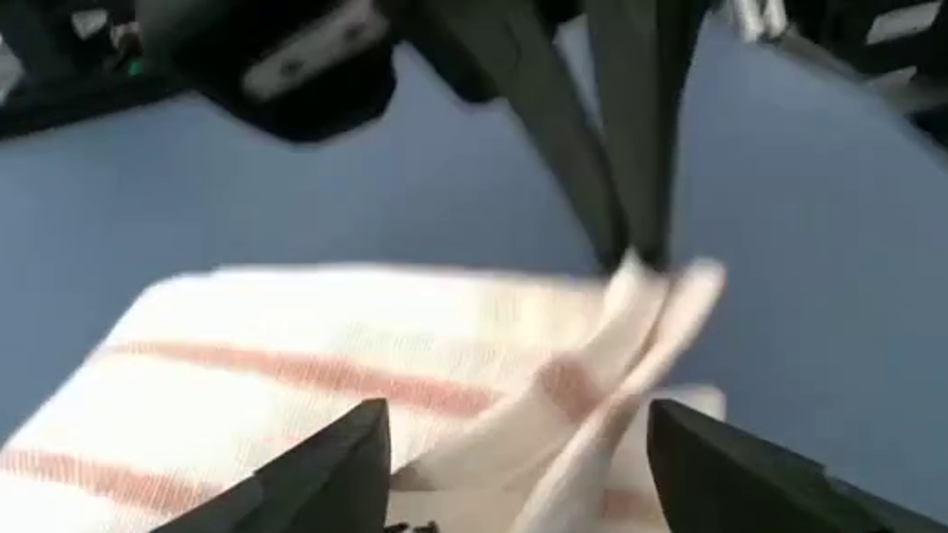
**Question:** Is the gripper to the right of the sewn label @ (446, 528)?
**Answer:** yes

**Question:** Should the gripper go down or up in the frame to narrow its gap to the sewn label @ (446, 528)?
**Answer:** down

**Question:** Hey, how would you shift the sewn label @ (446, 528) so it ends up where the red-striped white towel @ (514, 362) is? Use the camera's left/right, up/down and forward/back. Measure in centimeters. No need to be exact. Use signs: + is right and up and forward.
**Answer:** 2, 4, 3

